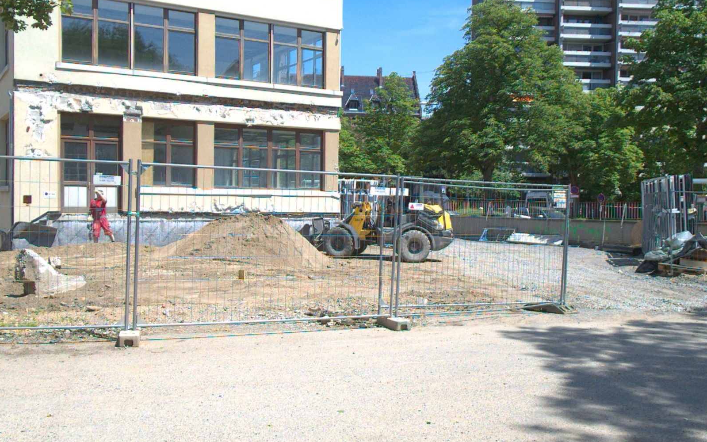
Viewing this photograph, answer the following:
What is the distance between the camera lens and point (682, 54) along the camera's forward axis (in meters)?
29.9

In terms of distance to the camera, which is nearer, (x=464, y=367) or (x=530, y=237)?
(x=464, y=367)

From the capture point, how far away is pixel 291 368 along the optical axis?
7.16m

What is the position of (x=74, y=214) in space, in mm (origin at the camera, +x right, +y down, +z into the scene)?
(-10282, -243, 26029)

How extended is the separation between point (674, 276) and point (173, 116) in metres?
18.6

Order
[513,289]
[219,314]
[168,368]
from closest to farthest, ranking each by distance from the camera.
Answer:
[168,368], [219,314], [513,289]

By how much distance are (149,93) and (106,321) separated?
19.2 m

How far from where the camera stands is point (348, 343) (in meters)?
8.56

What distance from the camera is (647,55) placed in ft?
110

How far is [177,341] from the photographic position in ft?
27.3

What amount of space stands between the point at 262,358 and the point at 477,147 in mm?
36694

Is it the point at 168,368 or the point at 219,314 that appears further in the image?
the point at 219,314

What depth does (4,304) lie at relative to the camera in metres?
10.5

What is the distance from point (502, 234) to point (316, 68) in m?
12.0

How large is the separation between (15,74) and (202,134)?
7.03 meters

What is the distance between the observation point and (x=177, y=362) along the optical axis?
7.32 m

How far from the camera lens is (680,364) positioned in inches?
301

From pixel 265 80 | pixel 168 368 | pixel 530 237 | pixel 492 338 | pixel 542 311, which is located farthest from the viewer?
pixel 265 80

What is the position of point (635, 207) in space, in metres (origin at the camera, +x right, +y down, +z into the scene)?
(11.44, -0.52, 29.28)

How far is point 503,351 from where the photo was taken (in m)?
8.23

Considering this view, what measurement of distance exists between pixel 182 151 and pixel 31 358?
79.7 ft

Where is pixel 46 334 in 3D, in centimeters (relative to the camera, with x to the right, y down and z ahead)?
(-362, 128, 833)

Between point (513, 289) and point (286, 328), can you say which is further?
point (513, 289)
